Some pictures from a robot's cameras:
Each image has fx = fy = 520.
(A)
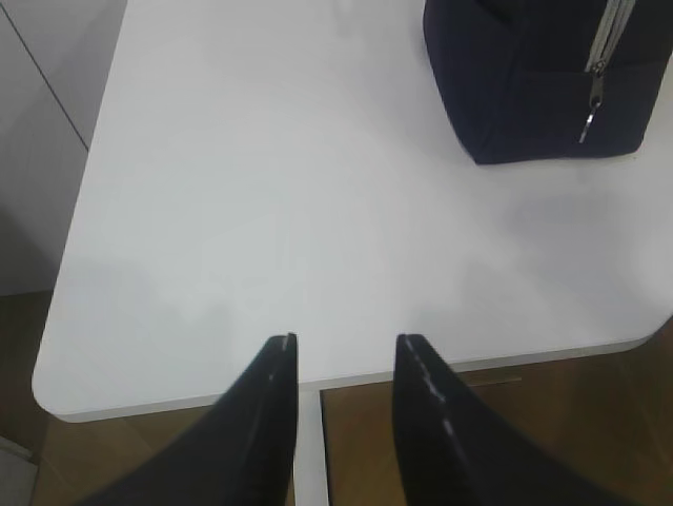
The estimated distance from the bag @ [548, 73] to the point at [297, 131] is 22 cm.
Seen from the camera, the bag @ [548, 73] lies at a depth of 35 cm.
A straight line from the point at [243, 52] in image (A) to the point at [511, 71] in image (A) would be 31 cm long.
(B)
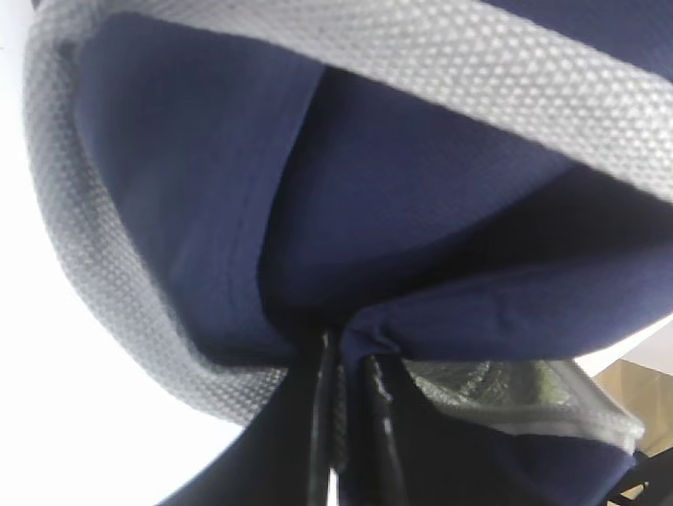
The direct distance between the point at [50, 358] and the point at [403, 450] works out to 18 cm.
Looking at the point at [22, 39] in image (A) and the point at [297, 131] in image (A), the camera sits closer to the point at [297, 131] in image (A).
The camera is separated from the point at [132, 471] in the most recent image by 23 cm.
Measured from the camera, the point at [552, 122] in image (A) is 39 cm away.
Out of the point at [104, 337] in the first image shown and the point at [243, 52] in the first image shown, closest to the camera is the point at [104, 337] in the first image shown.
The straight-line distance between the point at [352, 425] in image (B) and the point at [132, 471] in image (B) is 17 cm.
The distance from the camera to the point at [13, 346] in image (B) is 20 cm.
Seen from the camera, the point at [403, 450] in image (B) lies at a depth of 7 cm.
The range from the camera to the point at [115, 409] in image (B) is 22 cm.
